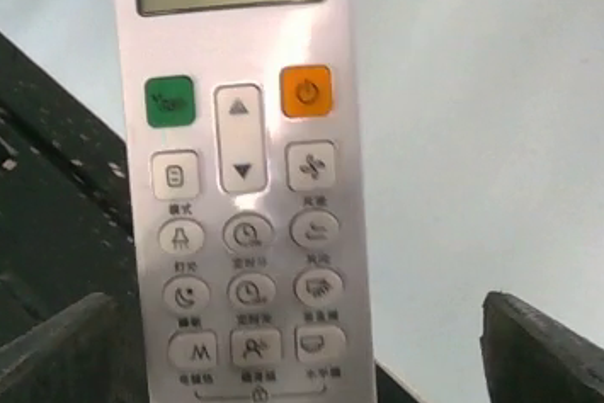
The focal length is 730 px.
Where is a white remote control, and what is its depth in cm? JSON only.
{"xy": [235, 31], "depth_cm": 13.7}
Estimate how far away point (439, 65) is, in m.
0.34
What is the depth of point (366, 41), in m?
0.35
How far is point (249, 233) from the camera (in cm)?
13.9
